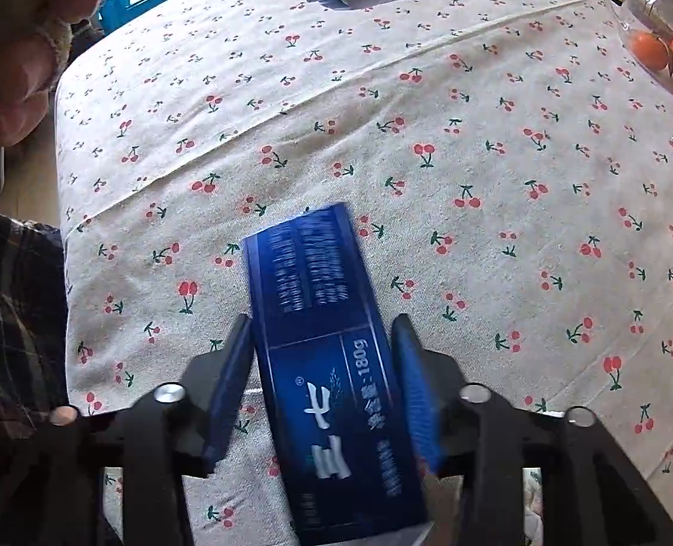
If I drew a straight line from the spot at pixel (532, 433) to the dark blue toothpaste box at (331, 370), how long would it be?
Approx. 0.060m.
Is the spot at pixel (525, 23) nearer the camera than the dark blue toothpaste box at (331, 370) is? Answer yes or no.
No.
Between the spot at pixel (79, 235) and the spot at pixel (358, 457), what's the distance?
Approx. 0.219m.
Depth comparison between the spot at pixel (79, 235) and the spot at pixel (532, 433): which is farther?
The spot at pixel (79, 235).
Camera distance of the spot at pixel (488, 108)?
Approx. 0.208m.
